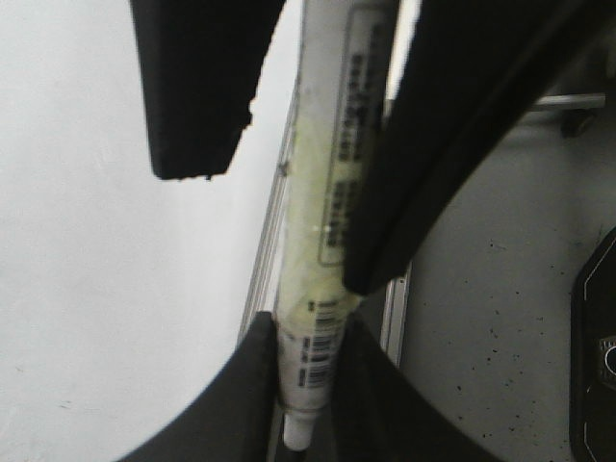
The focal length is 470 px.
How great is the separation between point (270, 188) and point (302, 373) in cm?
21.0

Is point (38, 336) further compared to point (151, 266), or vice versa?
point (151, 266)

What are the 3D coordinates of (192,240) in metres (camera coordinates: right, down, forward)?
(-0.068, 0.016, 0.276)

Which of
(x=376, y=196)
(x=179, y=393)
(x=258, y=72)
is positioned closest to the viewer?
(x=376, y=196)

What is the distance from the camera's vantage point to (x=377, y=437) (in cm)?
6.7

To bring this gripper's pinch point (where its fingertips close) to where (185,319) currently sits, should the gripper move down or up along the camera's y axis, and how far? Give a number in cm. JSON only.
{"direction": "down", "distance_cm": 2.7}

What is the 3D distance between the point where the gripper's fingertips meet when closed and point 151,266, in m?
0.171

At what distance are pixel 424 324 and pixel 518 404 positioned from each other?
0.223 metres

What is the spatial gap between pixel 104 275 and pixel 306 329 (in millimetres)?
191

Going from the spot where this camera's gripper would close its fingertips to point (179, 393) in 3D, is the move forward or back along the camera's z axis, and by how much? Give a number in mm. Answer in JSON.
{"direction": "forward", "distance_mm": 142}

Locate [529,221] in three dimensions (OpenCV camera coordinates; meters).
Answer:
(0.467, 0.021, 1.009)

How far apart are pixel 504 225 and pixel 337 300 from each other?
3.319ft

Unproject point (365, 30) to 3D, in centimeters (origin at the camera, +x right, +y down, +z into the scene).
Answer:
(0.8, -2.7, 7.1)

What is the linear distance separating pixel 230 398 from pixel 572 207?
1.081 meters

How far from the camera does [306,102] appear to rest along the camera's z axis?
0.254 feet

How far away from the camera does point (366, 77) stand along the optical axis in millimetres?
74

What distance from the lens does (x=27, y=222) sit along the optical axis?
0.241 metres

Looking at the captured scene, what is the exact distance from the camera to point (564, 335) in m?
0.938

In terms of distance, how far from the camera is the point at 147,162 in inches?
10.77

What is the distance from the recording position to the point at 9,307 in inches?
9.10

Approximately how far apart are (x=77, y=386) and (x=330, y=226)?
0.211 metres

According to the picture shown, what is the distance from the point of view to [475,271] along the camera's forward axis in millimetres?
1010

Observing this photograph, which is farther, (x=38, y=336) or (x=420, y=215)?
(x=38, y=336)

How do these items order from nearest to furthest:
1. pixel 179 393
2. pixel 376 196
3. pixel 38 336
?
1. pixel 376 196
2. pixel 38 336
3. pixel 179 393

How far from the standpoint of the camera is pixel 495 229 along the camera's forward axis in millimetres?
1018

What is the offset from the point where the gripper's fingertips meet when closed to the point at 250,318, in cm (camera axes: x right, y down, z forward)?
(-3.4, 3.0, 16.5)

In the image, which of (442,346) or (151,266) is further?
(442,346)
